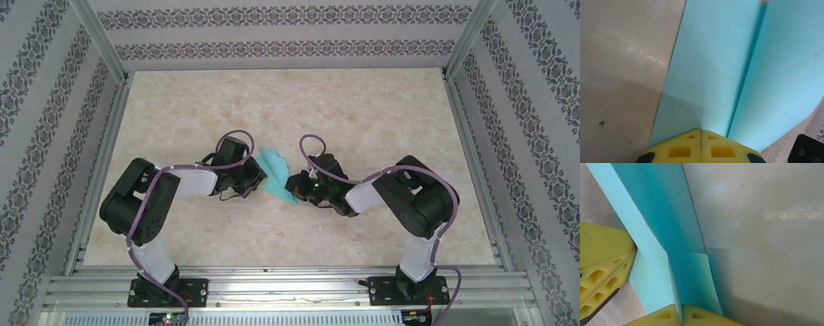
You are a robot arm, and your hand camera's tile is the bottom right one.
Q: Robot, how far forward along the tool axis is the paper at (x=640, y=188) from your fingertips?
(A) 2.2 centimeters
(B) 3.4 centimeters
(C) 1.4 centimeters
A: B
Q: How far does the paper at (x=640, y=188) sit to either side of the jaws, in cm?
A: left by 1.9 centimeters
